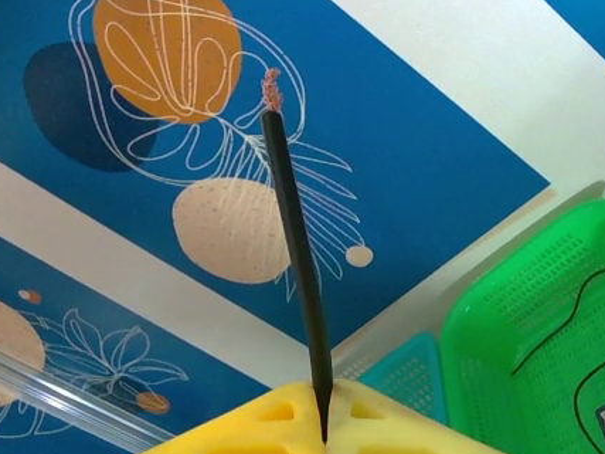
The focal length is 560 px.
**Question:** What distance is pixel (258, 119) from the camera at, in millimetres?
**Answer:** Around 610 millimetres.

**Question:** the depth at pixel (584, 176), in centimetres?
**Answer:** Around 59.8 centimetres.

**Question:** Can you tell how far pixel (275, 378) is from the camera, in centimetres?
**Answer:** Around 89.0 centimetres.

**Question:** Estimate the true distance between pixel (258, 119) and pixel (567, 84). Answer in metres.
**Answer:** Around 0.319 metres.

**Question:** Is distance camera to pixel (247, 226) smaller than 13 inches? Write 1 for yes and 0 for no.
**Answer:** 0

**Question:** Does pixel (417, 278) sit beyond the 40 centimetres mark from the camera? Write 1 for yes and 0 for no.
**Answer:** 1

